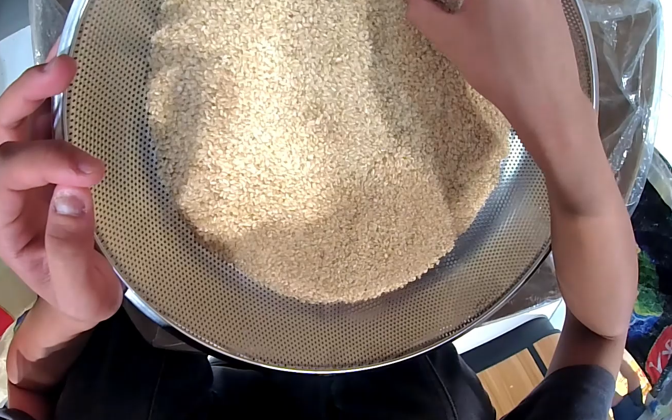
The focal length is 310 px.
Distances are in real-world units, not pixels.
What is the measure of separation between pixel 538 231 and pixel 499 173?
70mm

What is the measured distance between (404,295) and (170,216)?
0.727 ft

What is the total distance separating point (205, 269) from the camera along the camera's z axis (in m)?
0.231

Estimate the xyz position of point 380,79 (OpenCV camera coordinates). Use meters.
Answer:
(0.036, -0.099, 0.225)

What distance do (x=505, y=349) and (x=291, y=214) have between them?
103.9cm

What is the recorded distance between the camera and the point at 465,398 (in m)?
0.212

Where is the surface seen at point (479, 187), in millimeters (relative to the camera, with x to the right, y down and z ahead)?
(141, -21, 283)

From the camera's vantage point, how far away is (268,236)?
252 mm

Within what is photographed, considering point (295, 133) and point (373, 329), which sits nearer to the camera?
point (295, 133)

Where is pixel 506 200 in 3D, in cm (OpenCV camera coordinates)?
(17.1, -0.7, 27.9)

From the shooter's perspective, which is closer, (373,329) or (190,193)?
(190,193)

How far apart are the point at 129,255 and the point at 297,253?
0.453 feet

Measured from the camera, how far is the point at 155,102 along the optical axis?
0.176 meters

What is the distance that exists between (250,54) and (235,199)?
0.109 m

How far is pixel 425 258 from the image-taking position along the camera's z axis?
295mm

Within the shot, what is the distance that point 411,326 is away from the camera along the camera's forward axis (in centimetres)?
26.8

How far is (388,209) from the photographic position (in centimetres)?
27.0

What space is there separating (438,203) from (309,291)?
14.1 cm

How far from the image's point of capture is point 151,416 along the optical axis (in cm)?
17.4

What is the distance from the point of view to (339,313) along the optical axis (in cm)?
28.0
